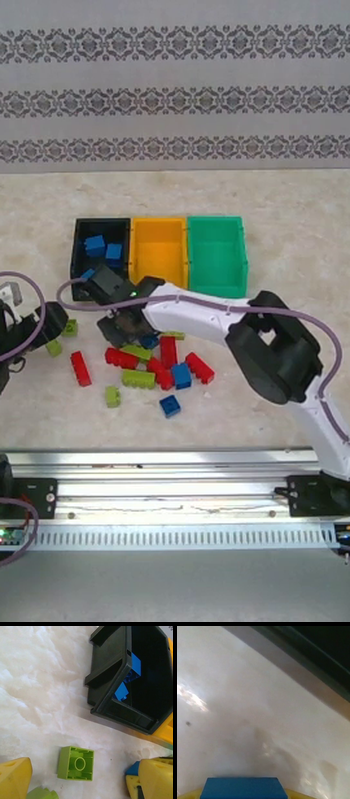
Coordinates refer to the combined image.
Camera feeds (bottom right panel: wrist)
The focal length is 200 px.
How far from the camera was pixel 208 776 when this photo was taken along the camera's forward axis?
0.09 m

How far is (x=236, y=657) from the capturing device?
0.310ft

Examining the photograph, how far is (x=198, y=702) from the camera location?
92mm

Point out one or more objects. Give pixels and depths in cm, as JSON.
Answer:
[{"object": "blue brick", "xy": [243, 796], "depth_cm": 6.9}]

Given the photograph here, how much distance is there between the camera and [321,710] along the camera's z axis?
100 mm

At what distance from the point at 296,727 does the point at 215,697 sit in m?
0.04

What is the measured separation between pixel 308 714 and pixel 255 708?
0.085 feet

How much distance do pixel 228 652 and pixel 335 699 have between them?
5.6 cm

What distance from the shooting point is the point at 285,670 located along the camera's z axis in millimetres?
98

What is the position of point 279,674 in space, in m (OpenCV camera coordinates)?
(0.007, -0.018, 0.097)

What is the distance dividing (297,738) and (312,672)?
1.45 inches

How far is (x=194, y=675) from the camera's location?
9.2 centimetres

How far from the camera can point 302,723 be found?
0.10m

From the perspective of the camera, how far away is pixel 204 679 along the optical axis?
92 millimetres

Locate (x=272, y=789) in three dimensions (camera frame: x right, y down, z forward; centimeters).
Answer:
(0.3, 3.0, 7.7)
